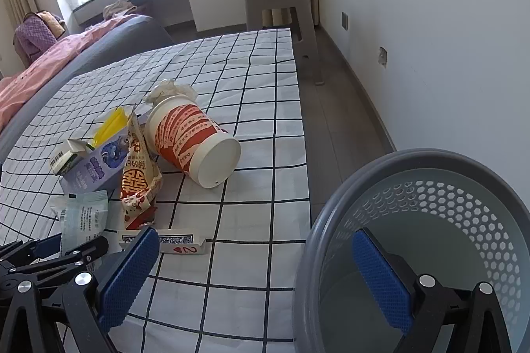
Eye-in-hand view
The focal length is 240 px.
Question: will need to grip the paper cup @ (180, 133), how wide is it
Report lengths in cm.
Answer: Probably around 5.3 centimetres.

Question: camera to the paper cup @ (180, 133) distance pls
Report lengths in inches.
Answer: Maybe 8.1 inches.

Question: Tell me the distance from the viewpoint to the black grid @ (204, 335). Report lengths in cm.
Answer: It's 13.8 centimetres away.

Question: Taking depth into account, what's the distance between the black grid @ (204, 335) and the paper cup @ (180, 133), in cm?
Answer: ~16.7 centimetres

